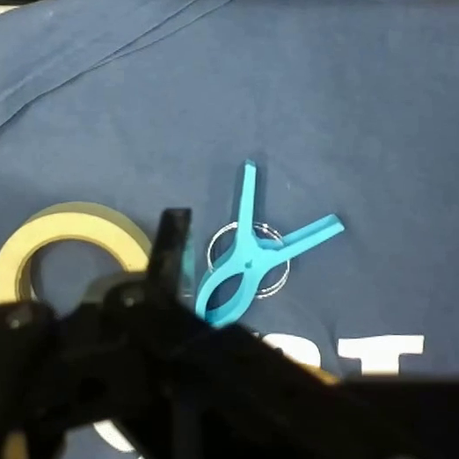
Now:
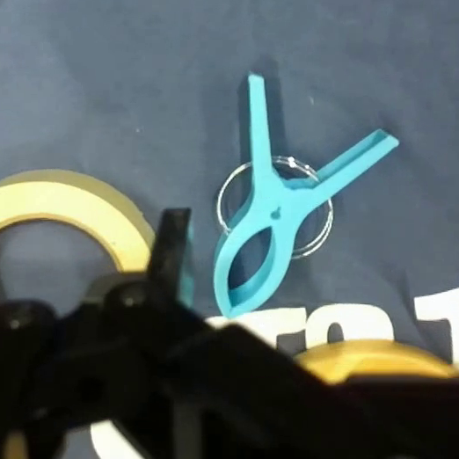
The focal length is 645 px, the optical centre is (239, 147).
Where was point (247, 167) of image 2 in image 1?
[233, 226]
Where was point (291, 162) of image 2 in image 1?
[265, 228]
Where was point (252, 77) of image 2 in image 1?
[248, 163]
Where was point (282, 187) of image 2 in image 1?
[256, 246]
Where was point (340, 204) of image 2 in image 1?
[296, 264]
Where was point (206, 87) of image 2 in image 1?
[214, 163]
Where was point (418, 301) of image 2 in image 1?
[341, 341]
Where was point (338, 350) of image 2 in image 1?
hidden
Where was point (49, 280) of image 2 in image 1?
[76, 281]
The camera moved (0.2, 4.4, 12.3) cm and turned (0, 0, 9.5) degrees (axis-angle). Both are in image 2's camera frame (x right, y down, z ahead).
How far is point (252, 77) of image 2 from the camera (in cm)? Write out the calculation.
Same point in image 1: (248, 163)
Lens distortion: small
With the camera's turn undone = (248, 163) rotated by (0, 0, -9.5) degrees = (251, 161)
Parallax in y = 161 - 77 = 84 px
Pixels from centre = 161 - 147 = 14 px
Depth = (focal length × move down - pixels from centre × move ahead) / parallax = (645 × 4.4 - 14 × 12.3) / 84 = (2838 - 172.2) / 84 = 2665.8 / 84 = 31.7 cm
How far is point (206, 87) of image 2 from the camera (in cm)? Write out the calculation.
Same point in image 1: (214, 163)
Lens distortion: small
With the camera's turn undone = (214, 163) rotated by (0, 0, -9.5) degrees = (217, 167)
Parallax in y = 167 - 87 = 80 px
Pixels from centre = 167 - 147 = 20 px
Depth = (focal length × move down - pixels from centre × move ahead) / parallax = (645 × 4.4 - 20 × 12.3) / 80 = (2838 - 246) / 80 = 2592 / 80 = 32.4 cm
